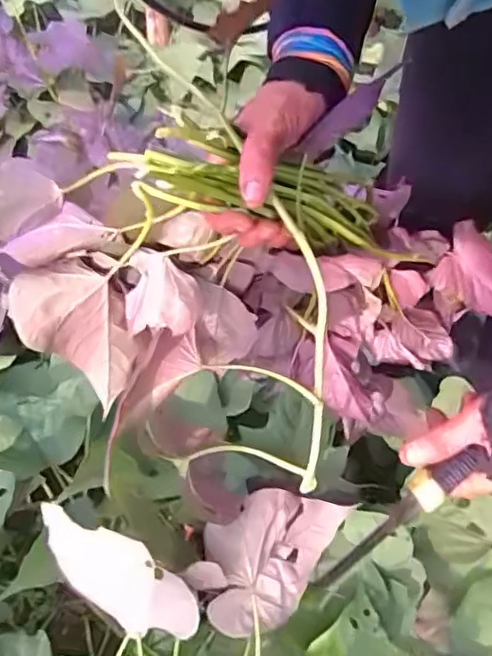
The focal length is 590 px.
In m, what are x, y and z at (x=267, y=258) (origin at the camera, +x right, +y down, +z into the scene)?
(0.016, -0.051, 0.437)

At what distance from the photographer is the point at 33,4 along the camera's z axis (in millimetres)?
1073

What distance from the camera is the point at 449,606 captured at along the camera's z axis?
55.4 centimetres

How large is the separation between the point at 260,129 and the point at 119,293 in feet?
0.532

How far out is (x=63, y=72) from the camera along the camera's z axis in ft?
3.156

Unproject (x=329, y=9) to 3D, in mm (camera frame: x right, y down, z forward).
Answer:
(52, -196, 367)

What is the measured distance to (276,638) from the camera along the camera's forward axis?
0.515 meters

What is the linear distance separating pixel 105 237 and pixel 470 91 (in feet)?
1.268

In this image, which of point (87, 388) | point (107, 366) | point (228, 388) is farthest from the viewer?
point (228, 388)

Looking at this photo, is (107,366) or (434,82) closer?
(107,366)

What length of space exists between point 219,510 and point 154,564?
0.066 metres

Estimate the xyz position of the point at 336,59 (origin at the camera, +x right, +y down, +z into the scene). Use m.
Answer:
(0.058, -0.170, 0.376)

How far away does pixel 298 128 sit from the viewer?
359mm

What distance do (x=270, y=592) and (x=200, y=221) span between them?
12.38 inches

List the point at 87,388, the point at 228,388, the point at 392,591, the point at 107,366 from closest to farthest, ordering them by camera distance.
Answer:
the point at 107,366
the point at 392,591
the point at 87,388
the point at 228,388

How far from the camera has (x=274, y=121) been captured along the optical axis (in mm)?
348

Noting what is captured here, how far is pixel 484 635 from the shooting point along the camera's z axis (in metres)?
0.516

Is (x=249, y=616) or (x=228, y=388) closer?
(x=249, y=616)

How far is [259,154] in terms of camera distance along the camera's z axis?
34.4cm

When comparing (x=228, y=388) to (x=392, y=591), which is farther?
(x=228, y=388)

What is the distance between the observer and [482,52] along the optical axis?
55.4 cm

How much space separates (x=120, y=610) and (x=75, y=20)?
930 millimetres
